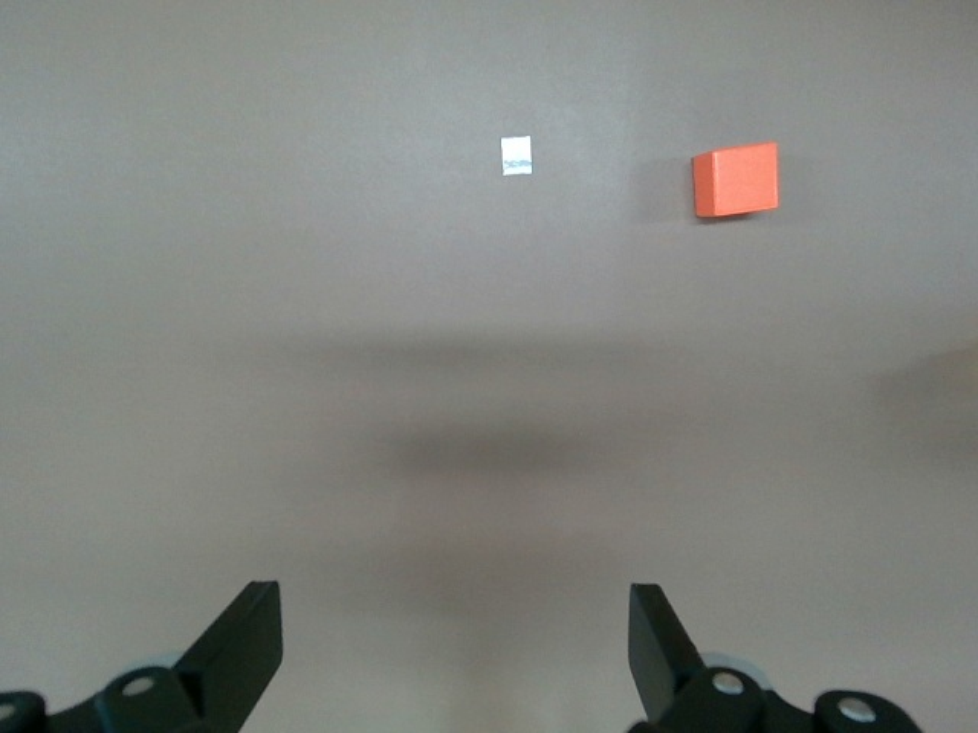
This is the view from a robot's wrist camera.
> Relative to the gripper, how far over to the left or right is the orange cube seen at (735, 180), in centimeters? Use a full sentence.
The off-center distance of the orange cube seen at (735, 180) from the gripper centerline is 19.4 cm to the right.
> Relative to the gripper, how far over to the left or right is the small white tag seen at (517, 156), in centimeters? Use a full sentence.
The off-center distance of the small white tag seen at (517, 156) from the gripper centerline is 2.9 cm to the right.
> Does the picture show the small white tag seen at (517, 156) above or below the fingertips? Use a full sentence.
The small white tag seen at (517, 156) appears above the fingertips in the picture.
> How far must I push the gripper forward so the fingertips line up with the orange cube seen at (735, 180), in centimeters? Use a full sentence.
Along where the gripper points, the separation between its tips and the orange cube seen at (735, 180) is 30.3 cm.
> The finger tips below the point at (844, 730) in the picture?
No.
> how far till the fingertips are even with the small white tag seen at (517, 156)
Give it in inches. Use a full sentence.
The forward offset of the small white tag seen at (517, 156) from the gripper's fingertips along the approach axis is 13.5 in.
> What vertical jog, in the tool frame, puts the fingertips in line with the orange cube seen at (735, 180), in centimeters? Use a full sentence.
In the tool frame, the vertical correction needed to align with the orange cube seen at (735, 180) is 18.3 cm up.
